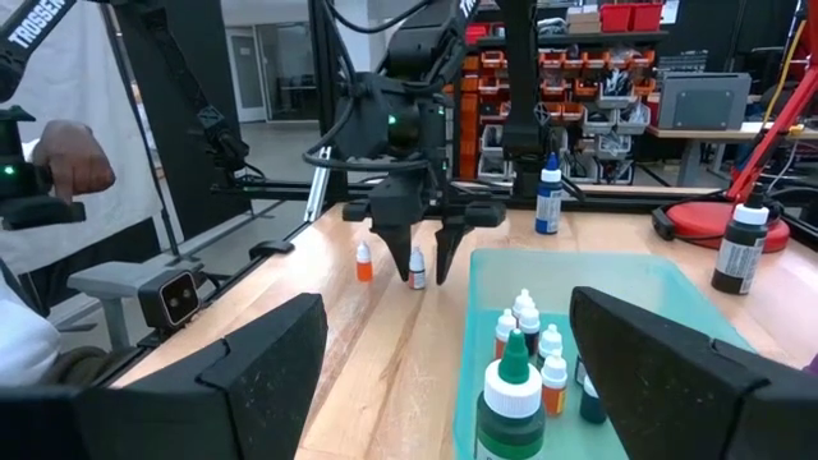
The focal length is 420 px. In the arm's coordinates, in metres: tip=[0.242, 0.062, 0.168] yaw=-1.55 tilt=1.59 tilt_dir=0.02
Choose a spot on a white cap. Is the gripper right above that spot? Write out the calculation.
White cap: pixel (552, 337)
Where the gripper would land: below the image
Offset right in the image ≈ 0.096 m
Offset up in the image ≈ 0.176 m
Image right, in the arm's axes = (cos(yaw), sin(yaw)) = (cos(-1.55), sin(-1.55)) = (0.021, -1.000)
Image up, in the arm's axes = (-sin(yaw), cos(yaw)) = (1.000, 0.021)
Move = offset right · image right + offset up · image up = 0.096 · (0.021, -1.000) + 0.176 · (1.000, 0.021) = (0.178, -0.092) m
New position = tip + move = (0.242, 0.062) + (0.178, -0.092) = (0.420, -0.030) m
Distance to move = √(0.178² + (-0.092)²) = 0.200 m
Lined up (within 0.02 m)? 0.200 ≥ 0.02, so no
